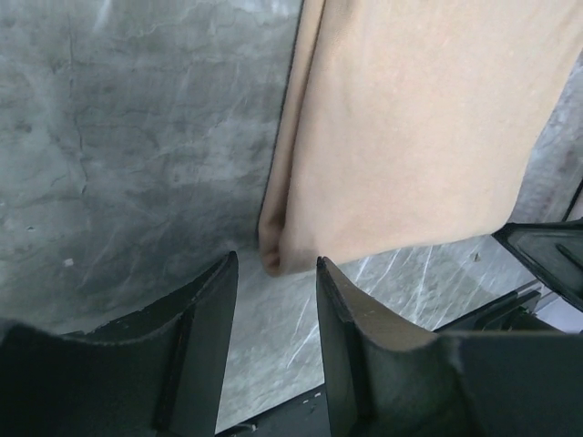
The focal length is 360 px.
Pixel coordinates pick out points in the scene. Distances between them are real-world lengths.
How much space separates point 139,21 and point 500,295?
0.467 meters

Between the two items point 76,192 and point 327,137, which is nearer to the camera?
point 76,192

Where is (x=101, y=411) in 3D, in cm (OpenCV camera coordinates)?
(-2.7, 2.8, 5.1)

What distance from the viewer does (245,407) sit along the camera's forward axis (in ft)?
0.656

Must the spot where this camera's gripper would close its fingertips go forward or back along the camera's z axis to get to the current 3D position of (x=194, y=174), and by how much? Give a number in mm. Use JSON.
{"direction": "back", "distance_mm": 22}

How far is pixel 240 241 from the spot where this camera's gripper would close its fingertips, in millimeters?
18

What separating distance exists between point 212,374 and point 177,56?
9.7 centimetres

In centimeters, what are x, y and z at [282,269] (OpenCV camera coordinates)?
(-0.3, 2.1, 15.6)

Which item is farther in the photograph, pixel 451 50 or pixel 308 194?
pixel 451 50

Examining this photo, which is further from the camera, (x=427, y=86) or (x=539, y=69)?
(x=539, y=69)

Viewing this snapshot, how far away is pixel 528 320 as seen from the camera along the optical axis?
444 millimetres

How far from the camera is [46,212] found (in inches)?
4.06

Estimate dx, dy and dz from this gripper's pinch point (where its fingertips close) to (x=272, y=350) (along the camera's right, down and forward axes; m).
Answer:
(-0.004, 0.053, 0.045)

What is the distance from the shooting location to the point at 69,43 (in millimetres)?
91

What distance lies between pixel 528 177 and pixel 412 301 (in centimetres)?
17.5

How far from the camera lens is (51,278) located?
0.364 feet

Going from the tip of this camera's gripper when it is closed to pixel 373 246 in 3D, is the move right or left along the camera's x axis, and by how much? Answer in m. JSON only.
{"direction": "right", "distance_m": 0.050}

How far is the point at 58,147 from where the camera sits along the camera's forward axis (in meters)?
0.099

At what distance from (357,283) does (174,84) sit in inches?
6.19

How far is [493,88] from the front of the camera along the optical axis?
20.8 cm

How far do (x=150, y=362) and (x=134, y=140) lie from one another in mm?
74

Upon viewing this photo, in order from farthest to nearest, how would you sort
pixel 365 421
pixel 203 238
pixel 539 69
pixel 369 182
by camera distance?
pixel 539 69
pixel 369 182
pixel 203 238
pixel 365 421

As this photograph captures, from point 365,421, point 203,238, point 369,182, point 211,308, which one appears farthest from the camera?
point 369,182

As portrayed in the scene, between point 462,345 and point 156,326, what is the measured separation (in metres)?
0.062

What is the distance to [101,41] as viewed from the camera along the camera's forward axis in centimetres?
9.5

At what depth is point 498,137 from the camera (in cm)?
23.2

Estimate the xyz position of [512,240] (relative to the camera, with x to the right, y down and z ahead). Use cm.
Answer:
(18.2, 1.6, 28.9)
